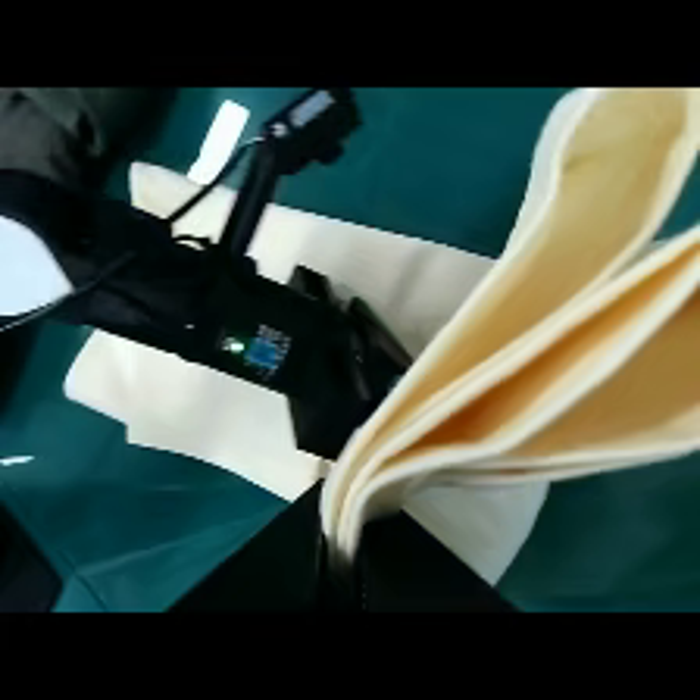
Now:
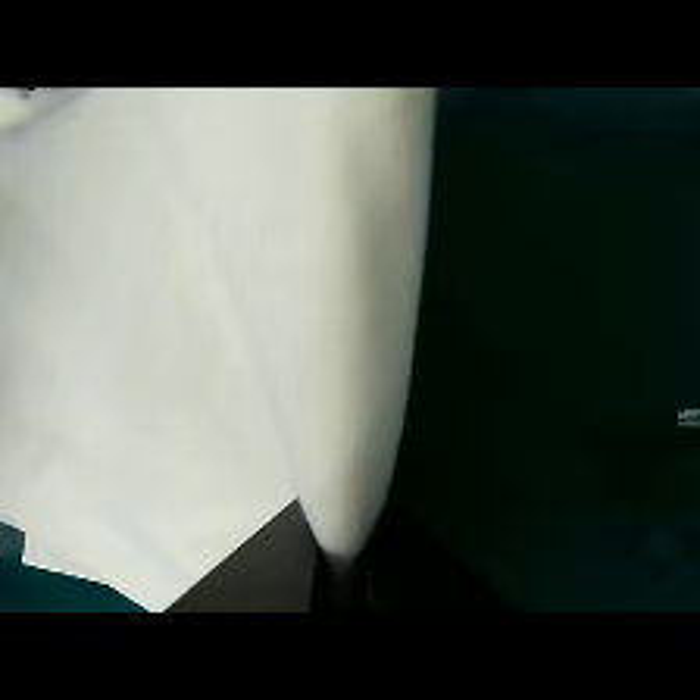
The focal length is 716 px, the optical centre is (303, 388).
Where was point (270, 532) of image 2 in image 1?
on the gripper
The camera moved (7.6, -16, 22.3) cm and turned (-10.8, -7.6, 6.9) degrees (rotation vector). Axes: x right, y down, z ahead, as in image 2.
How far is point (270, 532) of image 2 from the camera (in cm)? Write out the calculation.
Match in image 1: it moves with the camera, so can't triangulate
Depth by eye ≈ 13.4 cm
